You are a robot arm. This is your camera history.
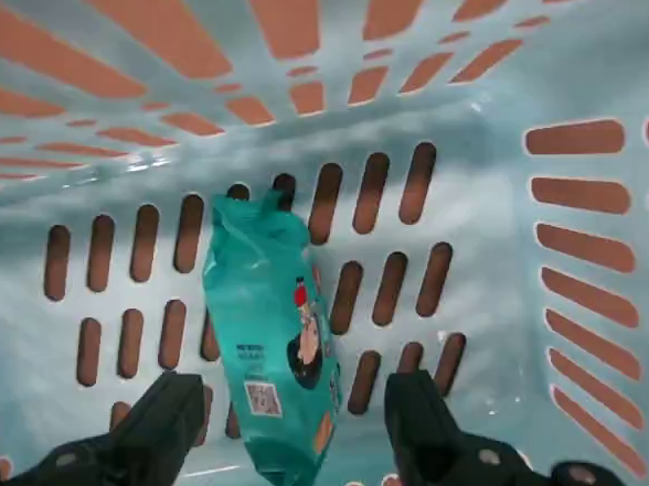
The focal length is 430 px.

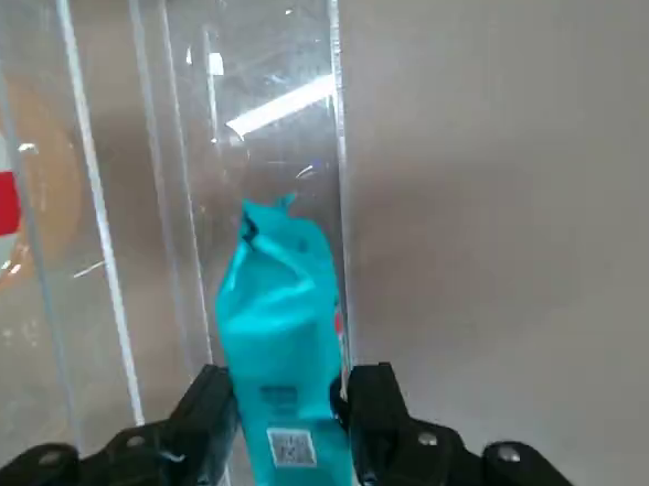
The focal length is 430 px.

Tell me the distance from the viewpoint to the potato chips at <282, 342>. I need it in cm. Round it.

12 cm from the camera.

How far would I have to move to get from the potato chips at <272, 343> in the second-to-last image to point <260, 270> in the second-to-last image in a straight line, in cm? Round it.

Just about 3 cm.

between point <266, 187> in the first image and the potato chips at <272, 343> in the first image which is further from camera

Farther: point <266, 187> in the first image

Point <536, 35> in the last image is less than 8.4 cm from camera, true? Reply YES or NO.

NO

